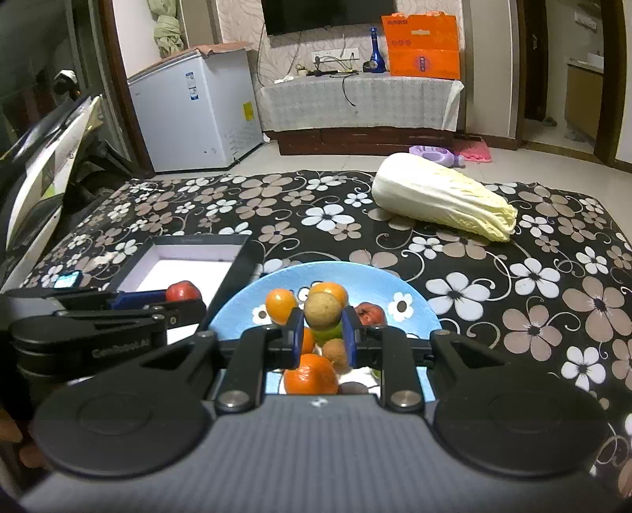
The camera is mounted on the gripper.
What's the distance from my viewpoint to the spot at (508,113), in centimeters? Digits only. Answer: 161
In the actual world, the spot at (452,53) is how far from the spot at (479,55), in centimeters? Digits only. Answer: 47
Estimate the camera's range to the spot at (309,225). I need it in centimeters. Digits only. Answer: 42
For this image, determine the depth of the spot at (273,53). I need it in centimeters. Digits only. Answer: 190
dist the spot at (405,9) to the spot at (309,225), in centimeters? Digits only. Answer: 193
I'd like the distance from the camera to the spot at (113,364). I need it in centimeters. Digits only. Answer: 10
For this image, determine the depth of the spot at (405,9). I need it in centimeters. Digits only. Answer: 144
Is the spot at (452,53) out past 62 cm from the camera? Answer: yep
